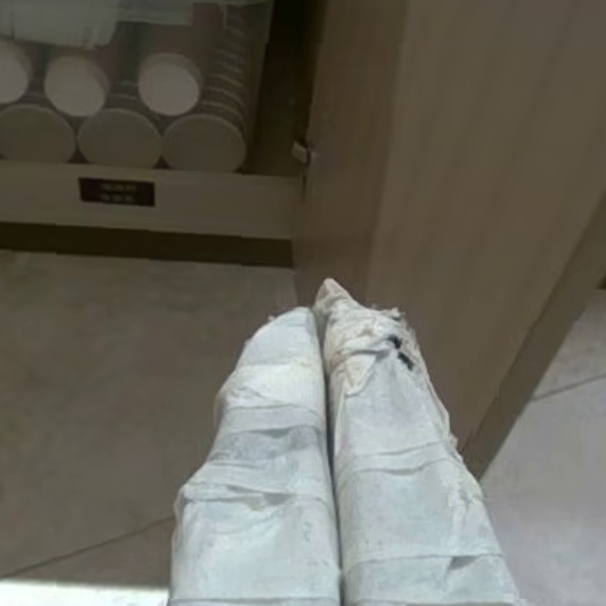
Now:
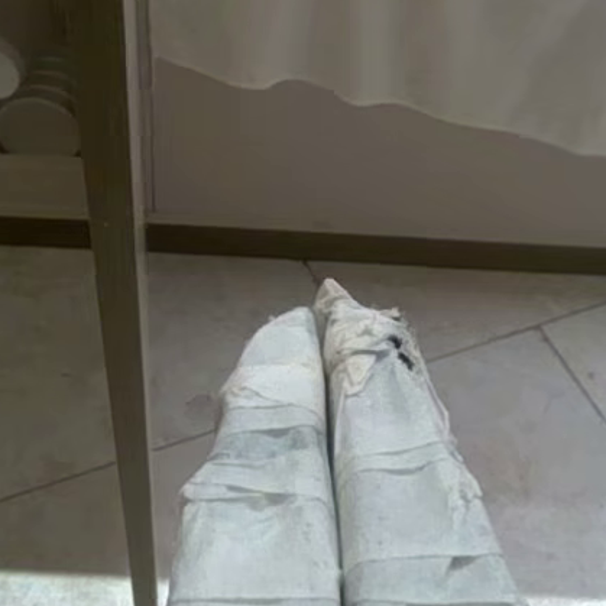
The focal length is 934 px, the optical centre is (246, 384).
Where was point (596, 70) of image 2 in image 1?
out of view
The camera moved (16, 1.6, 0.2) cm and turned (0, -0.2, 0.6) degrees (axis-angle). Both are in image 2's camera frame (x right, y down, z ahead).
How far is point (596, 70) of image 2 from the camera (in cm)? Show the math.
Same point in image 1: out of view, so can't triangulate
Depth by eye: about 75.0 cm
